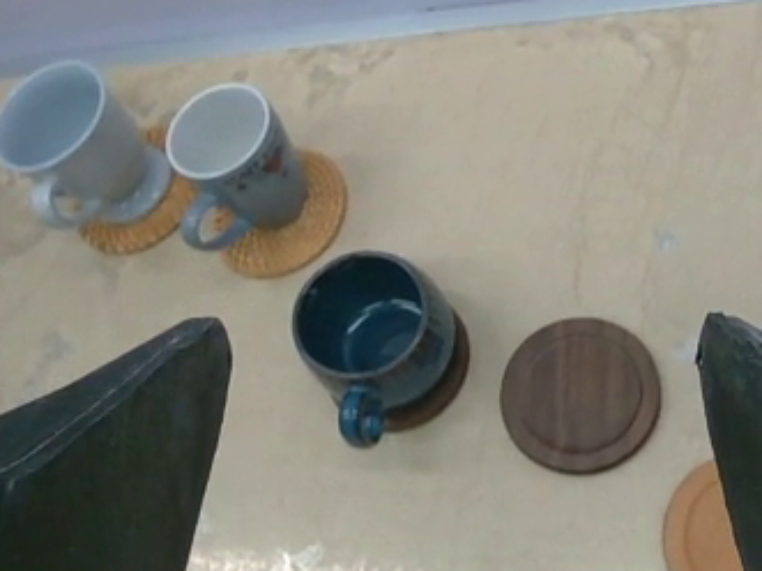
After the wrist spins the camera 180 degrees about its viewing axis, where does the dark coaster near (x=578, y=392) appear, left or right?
left
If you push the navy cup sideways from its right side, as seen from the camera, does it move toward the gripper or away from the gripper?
away from the gripper
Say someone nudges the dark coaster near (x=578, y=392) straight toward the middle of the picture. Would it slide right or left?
left
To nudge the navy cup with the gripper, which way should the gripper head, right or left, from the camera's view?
left
